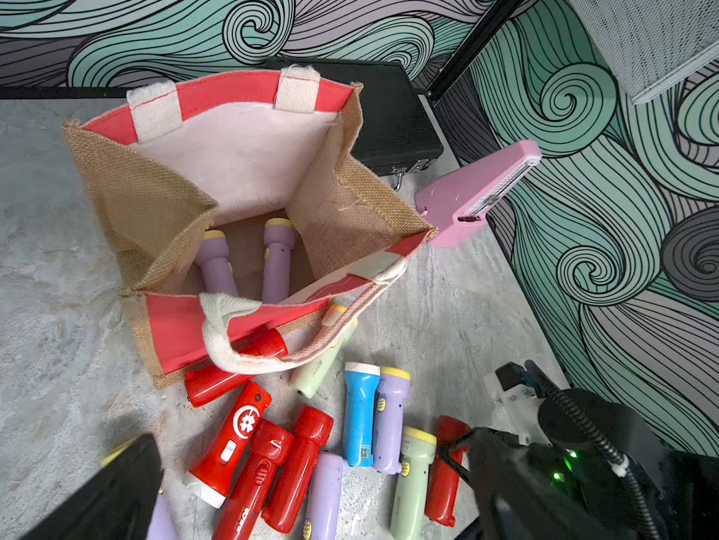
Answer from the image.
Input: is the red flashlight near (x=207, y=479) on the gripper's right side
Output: Nope
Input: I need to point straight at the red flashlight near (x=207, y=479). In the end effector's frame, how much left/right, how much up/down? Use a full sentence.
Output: Aligning the claw with the red flashlight near (x=207, y=479) in the end effector's frame takes 10.6 centimetres left and 23.9 centimetres down.
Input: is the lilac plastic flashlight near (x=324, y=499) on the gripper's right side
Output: Yep
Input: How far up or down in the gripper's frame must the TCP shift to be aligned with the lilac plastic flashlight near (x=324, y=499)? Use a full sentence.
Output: For the arm to point straight at the lilac plastic flashlight near (x=324, y=499), its up/down shift in the gripper frame is 29.9 centimetres down.
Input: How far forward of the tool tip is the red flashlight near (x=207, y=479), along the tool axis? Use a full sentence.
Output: The fingertips would come level with the red flashlight near (x=207, y=479) after a forward move of 13.1 centimetres.
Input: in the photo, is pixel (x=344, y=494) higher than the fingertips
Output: Nope.
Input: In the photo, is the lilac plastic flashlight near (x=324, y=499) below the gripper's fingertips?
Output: Yep.
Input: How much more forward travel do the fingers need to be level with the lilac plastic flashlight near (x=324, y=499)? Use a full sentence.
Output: The fingertips would come level with the lilac plastic flashlight near (x=324, y=499) after a forward move of 14.5 centimetres.
